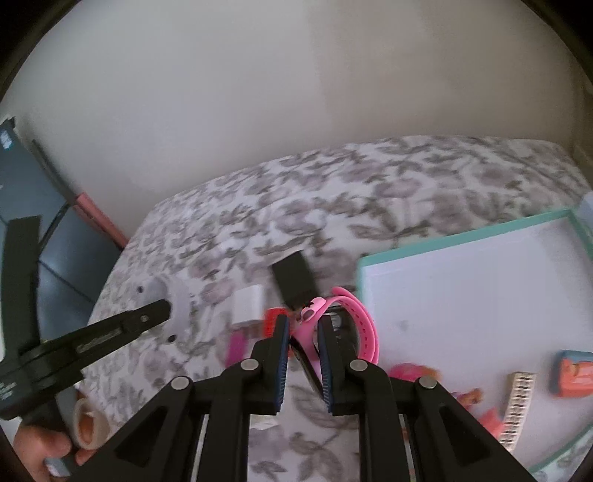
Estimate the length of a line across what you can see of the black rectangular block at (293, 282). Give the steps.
Real span ≈ 3.8 cm
Edge pixels: (279, 290), (313, 273)
Span in the image = √((313 − 279)² + (290 − 273)²) = 38 px
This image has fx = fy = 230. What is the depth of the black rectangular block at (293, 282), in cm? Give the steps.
Distance from the camera = focal length × real span / span in the image = 230 × 3.8 / 38 = 23.0 cm
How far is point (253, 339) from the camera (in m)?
0.24
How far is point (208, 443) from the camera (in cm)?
4.1
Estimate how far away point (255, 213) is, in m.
0.38
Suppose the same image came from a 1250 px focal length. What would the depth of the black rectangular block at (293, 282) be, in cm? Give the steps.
Distance from the camera = focal length × real span / span in the image = 1250 × 3.8 / 38 = 125.0 cm
